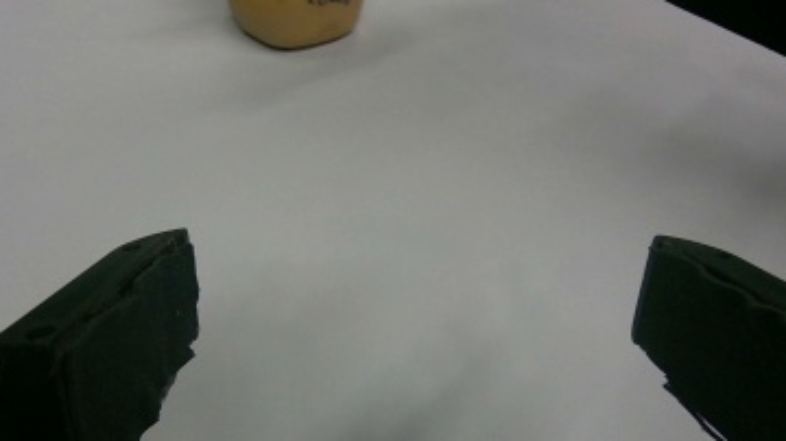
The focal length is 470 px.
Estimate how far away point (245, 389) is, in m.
0.150
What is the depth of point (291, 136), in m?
0.233
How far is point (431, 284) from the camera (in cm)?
19.1
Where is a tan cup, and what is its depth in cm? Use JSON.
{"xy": [295, 7], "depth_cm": 26.0}
